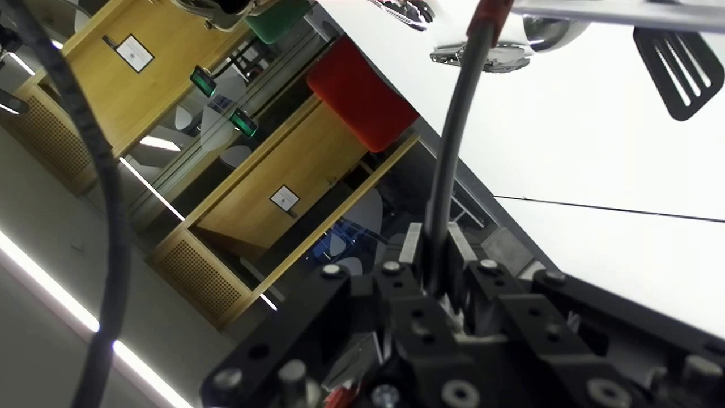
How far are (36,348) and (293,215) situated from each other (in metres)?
2.64

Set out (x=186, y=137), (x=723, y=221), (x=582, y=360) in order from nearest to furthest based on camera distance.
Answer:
(x=582, y=360)
(x=723, y=221)
(x=186, y=137)

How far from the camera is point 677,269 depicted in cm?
55.1

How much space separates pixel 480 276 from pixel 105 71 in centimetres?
464.4

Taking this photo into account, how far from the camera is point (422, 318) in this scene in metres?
0.09

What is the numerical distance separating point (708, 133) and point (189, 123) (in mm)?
4096

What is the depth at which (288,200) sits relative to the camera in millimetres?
4455

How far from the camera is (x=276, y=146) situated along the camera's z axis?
3.98m

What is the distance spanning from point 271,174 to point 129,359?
2.08m

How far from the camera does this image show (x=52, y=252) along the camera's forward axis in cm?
307.4

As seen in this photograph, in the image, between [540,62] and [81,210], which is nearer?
[540,62]

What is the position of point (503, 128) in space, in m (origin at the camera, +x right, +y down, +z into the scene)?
(0.239, -0.122, 0.629)

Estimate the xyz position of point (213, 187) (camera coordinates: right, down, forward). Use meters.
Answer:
(-1.553, -0.170, 4.198)

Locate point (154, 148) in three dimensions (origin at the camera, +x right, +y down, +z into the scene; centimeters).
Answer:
(-223.2, -60.5, 427.9)

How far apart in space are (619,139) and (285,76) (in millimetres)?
3860

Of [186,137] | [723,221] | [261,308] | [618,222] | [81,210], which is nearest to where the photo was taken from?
[723,221]

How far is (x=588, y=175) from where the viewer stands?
542 millimetres

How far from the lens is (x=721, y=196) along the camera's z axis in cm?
38.4

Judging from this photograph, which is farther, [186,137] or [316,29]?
[186,137]

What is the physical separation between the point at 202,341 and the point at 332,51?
10.865 feet

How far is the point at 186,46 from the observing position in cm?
387.5

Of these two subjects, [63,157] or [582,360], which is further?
[63,157]

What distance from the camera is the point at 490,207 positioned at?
3853mm
